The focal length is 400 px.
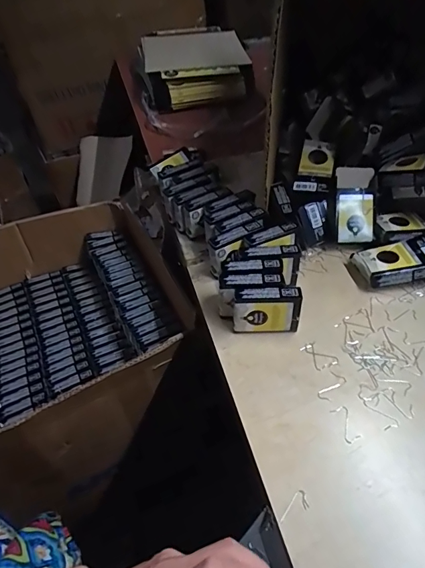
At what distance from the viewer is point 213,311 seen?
492 millimetres

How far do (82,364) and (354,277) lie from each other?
1.429 ft

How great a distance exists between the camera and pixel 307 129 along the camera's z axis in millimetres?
578

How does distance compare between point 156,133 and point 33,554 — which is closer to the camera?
point 33,554

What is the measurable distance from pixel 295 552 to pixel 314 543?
0.02 m

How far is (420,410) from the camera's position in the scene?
0.39 metres

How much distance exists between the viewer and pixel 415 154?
526mm

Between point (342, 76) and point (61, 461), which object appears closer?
point (61, 461)

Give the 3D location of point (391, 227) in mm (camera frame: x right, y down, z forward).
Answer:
(237, -75, 535)

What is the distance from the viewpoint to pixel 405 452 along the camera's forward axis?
36.2cm

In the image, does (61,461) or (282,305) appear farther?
(61,461)

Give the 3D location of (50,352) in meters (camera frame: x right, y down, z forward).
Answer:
(-0.270, 0.114, 0.672)

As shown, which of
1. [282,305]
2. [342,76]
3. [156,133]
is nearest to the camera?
[282,305]

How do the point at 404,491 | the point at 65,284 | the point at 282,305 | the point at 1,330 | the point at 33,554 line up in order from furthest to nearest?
the point at 65,284 → the point at 1,330 → the point at 282,305 → the point at 404,491 → the point at 33,554

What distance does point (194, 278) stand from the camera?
0.53 metres

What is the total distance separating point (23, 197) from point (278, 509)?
1.44 meters

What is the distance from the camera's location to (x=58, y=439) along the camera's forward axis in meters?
0.53

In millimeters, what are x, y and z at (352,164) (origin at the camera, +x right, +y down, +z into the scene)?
(197, -167, 564)

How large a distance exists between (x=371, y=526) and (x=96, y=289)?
593mm

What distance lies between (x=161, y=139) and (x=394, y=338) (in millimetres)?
608

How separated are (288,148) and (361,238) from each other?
0.19 metres

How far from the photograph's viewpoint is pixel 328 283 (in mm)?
511

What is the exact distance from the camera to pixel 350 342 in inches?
17.53
